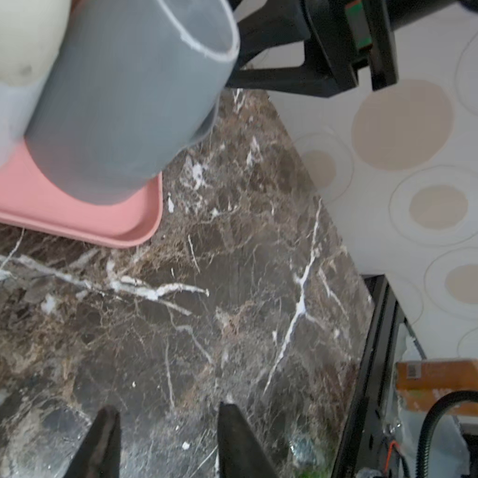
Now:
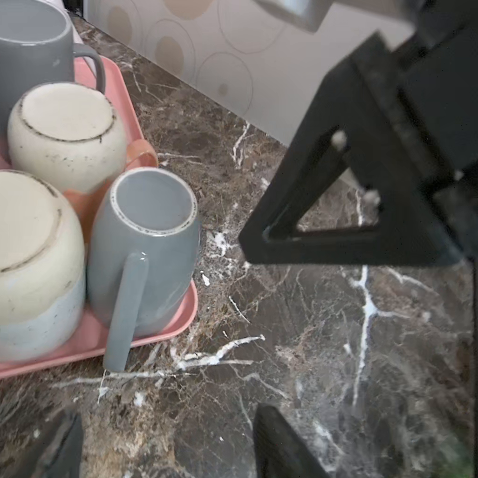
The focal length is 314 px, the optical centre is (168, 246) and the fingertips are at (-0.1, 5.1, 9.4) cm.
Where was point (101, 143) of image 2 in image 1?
out of view
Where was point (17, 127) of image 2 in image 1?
out of view
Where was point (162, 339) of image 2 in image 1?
[103, 244]
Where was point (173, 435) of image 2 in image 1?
[79, 362]
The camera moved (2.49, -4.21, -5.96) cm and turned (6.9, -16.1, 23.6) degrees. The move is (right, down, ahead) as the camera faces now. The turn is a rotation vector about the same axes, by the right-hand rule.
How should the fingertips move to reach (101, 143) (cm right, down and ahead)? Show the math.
Same point in image 1: out of view, so can't triangulate
Depth by eye ≈ 21.7 cm
Right of the camera ≈ -4.7 cm
Down from the camera ≈ -6.7 cm
From the fingertips = (right, down, depth) - fingertips = (-4.7, -6.7, 21.7) - (-0.1, 5.1, 9.4) = (-4.6, -11.8, 12.3) cm
Is that point where the fingertips would close? no
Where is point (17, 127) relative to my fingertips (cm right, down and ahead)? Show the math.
Same point in image 1: out of view, so can't triangulate
Depth by eye ≈ 21.2 cm
Right of the camera ≈ -10.3 cm
Down from the camera ≈ -7.6 cm
From the fingertips = (right, down, depth) - fingertips = (-10.3, -7.6, 21.2) - (-0.1, 5.1, 9.4) = (-10.2, -12.7, 11.8) cm
Is that point where the fingertips would close? no
